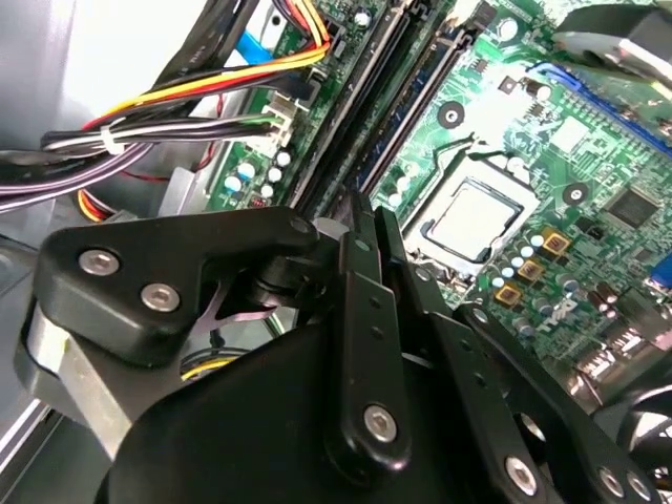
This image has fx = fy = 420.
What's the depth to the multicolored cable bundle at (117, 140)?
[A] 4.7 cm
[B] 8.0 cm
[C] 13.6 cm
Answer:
C
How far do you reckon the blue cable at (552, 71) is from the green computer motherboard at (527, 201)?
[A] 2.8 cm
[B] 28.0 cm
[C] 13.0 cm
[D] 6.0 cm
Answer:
D
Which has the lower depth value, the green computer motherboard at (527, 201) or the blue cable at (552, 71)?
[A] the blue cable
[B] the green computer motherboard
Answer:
A
